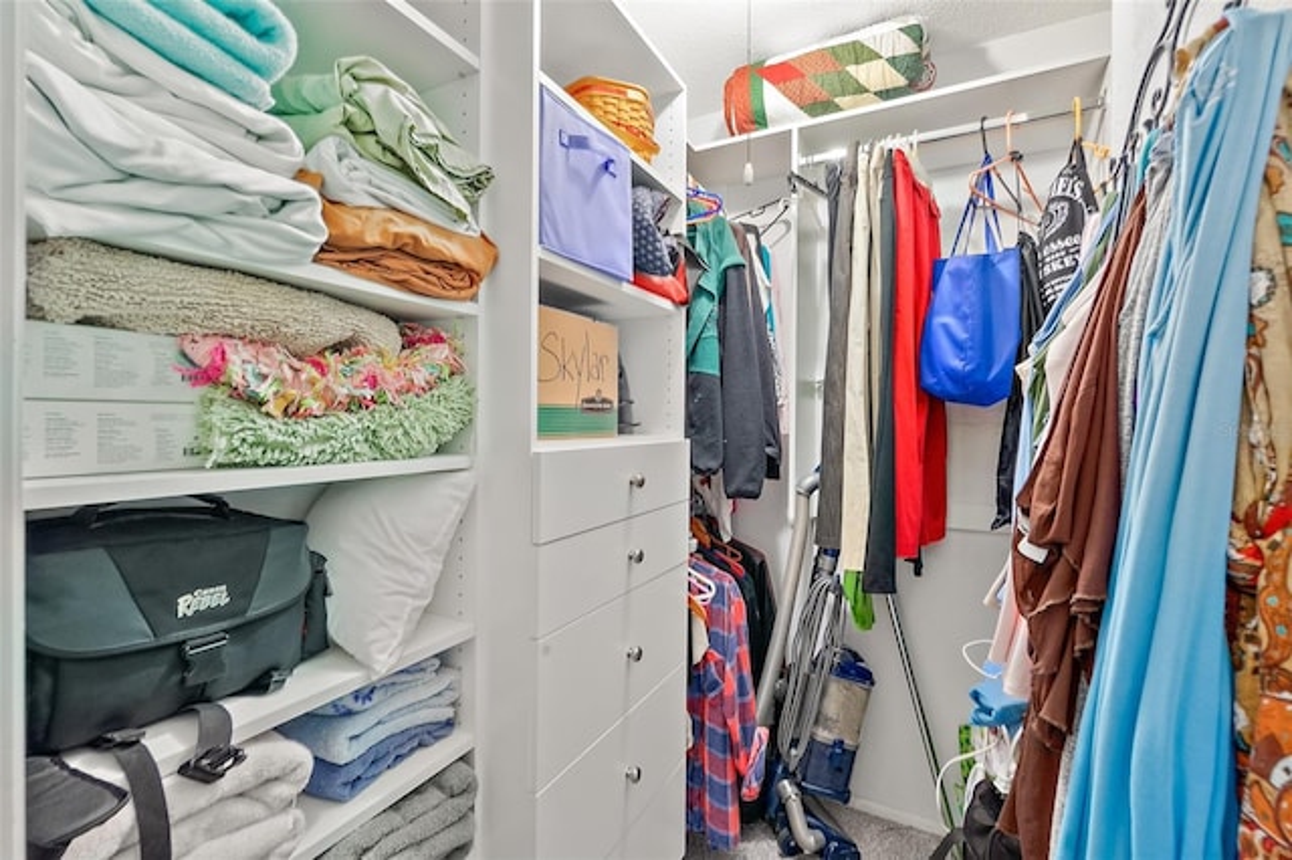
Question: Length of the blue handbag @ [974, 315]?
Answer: ~1.7 feet

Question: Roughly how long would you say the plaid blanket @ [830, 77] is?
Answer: ~1.7 feet

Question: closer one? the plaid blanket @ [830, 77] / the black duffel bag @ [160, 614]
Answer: the black duffel bag

